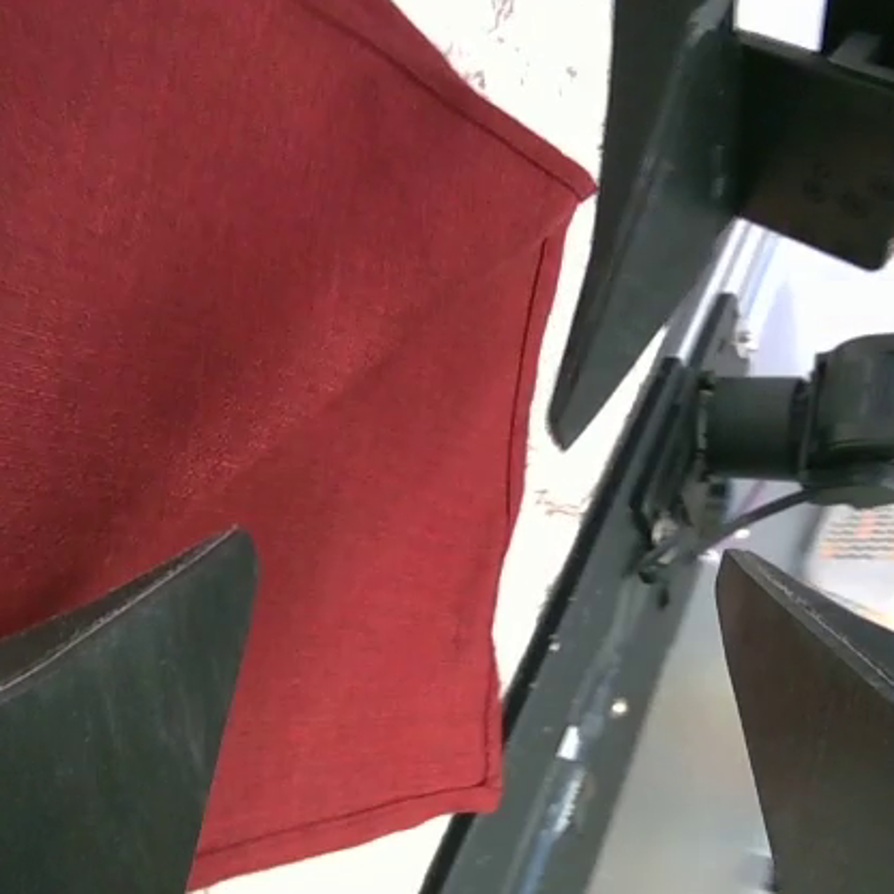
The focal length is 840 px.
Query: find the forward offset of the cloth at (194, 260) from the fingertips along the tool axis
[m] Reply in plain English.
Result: Approx. 0.083m.
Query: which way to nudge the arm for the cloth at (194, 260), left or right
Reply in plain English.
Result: From what I can see, left.
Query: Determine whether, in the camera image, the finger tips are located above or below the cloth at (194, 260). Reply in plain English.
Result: In the camera image, the finger tips are below the cloth at (194, 260).
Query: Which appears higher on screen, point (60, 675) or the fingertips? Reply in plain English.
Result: In the shot, the fingertips appear higher than point (60, 675).
